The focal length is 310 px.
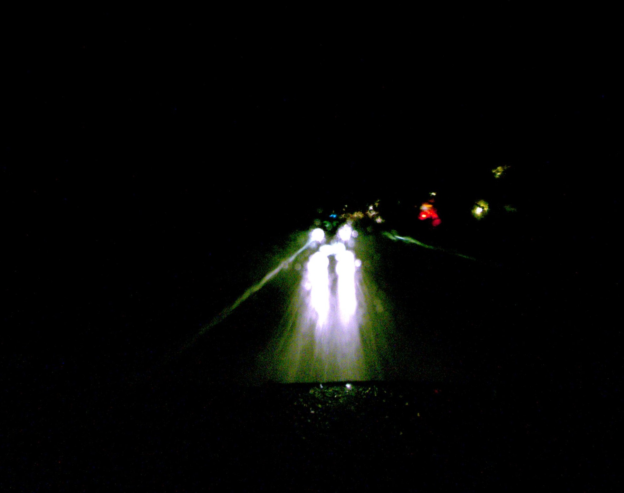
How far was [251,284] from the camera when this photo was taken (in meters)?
7.80

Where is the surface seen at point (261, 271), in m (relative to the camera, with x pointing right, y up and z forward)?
(-1.55, -0.79, 10.03)

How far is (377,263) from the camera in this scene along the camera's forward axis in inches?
445

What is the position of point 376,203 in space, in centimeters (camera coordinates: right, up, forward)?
(1191, 804, 5750)

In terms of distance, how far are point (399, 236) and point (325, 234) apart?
9.35 metres

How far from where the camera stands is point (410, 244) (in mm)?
18240

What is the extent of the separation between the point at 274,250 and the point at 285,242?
175 inches

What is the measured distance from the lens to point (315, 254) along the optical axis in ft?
50.2

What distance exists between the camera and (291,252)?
15.6 metres

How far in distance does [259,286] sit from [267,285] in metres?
0.66

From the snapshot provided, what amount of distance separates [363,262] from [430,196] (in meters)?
8.00

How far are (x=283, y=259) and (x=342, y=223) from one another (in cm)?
701

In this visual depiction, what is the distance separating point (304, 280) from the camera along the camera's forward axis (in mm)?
8904

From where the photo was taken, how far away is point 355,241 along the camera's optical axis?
2212 centimetres

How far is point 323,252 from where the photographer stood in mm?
16282

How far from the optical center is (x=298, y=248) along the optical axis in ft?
58.0

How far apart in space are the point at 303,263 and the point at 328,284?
14.3 ft

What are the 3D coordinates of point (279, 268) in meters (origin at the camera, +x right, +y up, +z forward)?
(-1.07, -0.73, 10.77)
